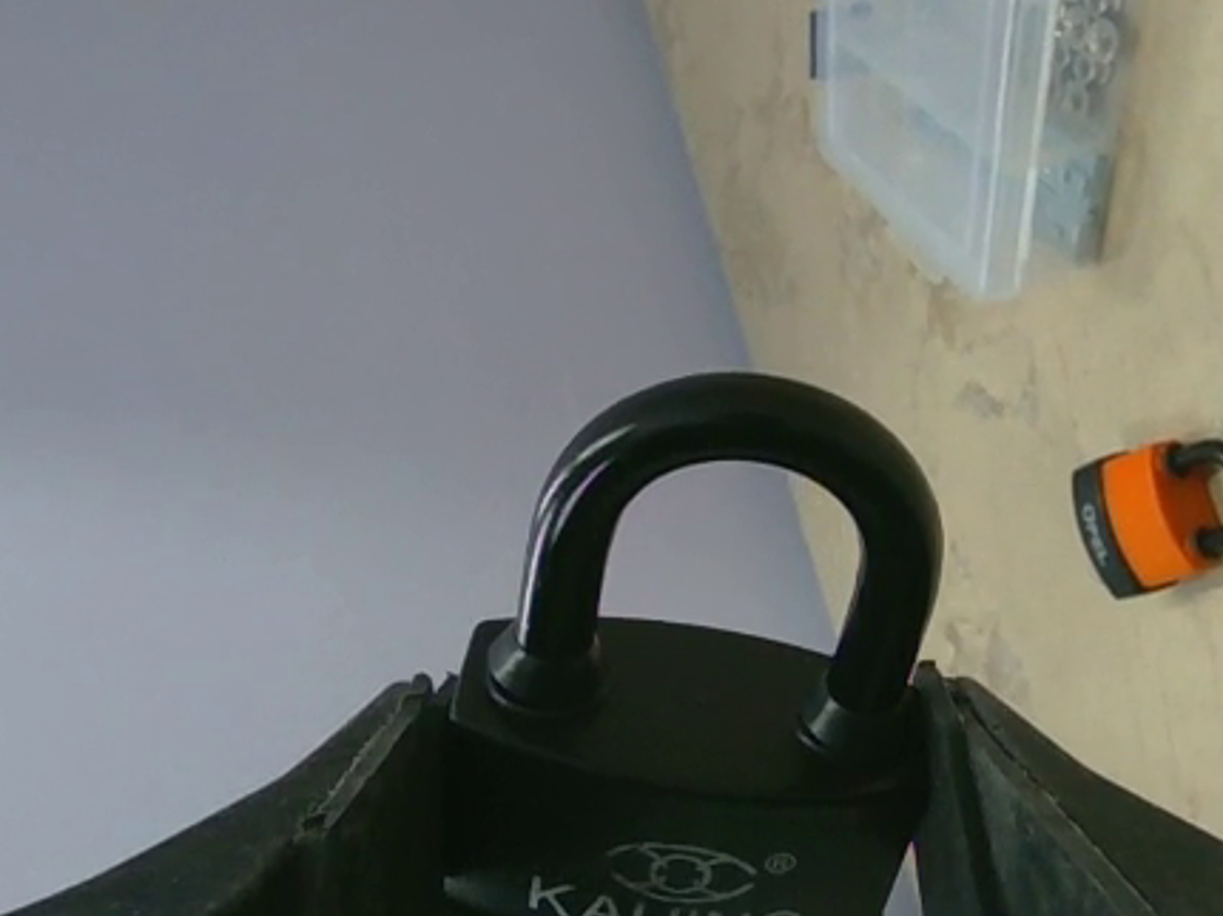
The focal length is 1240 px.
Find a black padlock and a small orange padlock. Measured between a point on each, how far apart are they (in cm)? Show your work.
Black padlock: pixel (689, 769), depth ≈ 12.8 cm
Small orange padlock: pixel (1159, 539), depth ≈ 37.5 cm
Gap in the image plane ≈ 13.9 cm
Depth gap = 37.5 − 12.8 = 24.7 cm
Distance = √(gap in the image plane² + depth gap²) = √(13.9² + 24.7²) = 28.3 cm
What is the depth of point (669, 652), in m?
0.142
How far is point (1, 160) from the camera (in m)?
0.764
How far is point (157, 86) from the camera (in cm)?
79.3
